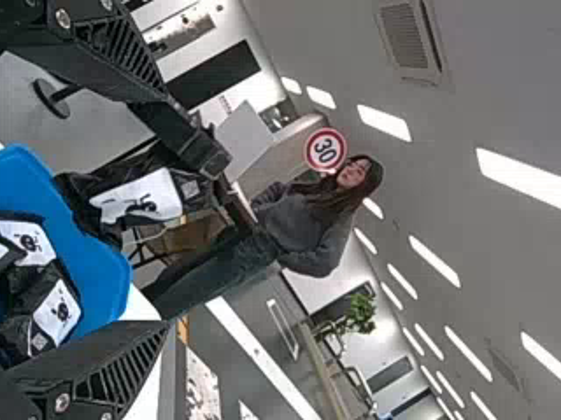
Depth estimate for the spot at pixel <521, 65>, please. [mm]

I'd say 2166 mm.

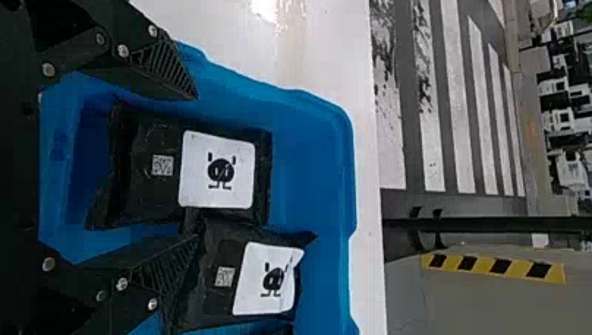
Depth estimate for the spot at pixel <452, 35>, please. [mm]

I'd say 3325 mm.

